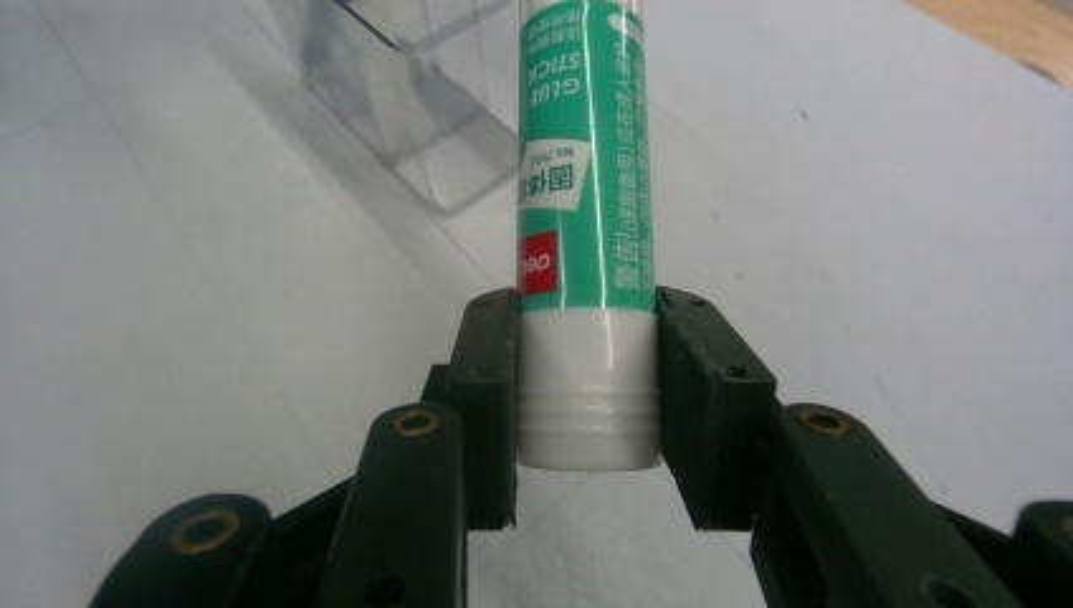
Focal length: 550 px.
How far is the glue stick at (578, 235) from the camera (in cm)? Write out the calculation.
Real size: about 2.3 cm
Opposite edges: (520, 235), (651, 235)
Size in the image = 651 - 520 = 131 px
Depth = focal length * real size / size in the image = 550 * 2.3 / 131 = 9.7 cm
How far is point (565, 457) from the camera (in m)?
0.088
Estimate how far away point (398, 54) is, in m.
0.170
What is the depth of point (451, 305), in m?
0.224
